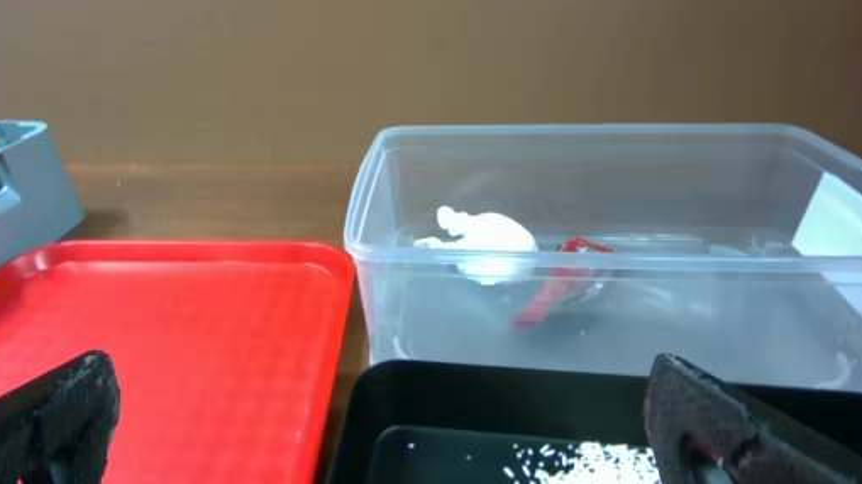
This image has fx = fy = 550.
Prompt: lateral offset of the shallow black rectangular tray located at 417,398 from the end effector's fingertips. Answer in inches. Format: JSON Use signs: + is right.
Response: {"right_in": 0.7}

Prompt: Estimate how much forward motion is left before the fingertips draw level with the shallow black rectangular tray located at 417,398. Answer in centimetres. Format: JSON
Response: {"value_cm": 15.0}

